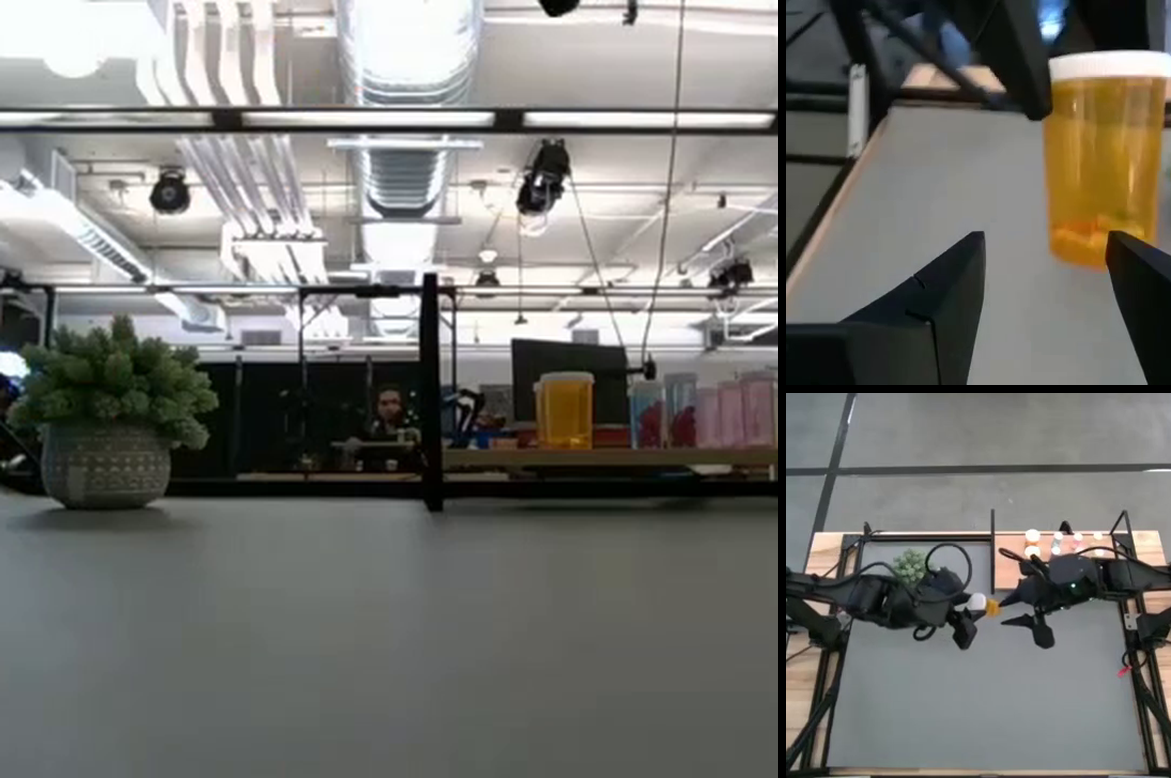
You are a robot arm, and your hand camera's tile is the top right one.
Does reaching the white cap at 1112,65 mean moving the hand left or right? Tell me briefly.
I'm going with right.
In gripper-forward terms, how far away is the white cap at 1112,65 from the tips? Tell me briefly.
Estimated 1.7 centimetres.
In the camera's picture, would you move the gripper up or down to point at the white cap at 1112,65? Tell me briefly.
Up, in its own frame.
